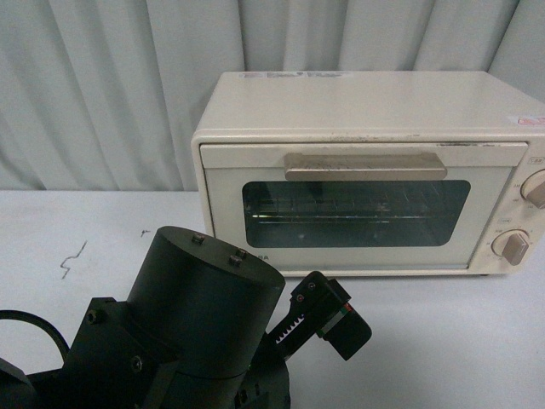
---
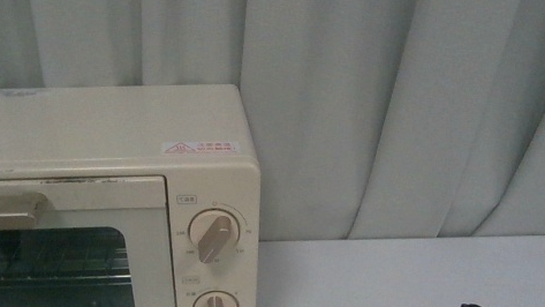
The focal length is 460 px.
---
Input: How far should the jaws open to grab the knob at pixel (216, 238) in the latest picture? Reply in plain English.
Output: Roughly 1.4 inches.
